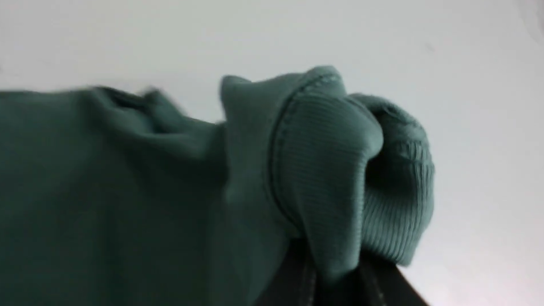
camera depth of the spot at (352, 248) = 9.6 cm.
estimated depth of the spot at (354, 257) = 9.7 cm.
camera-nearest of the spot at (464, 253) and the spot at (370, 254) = The spot at (370, 254).
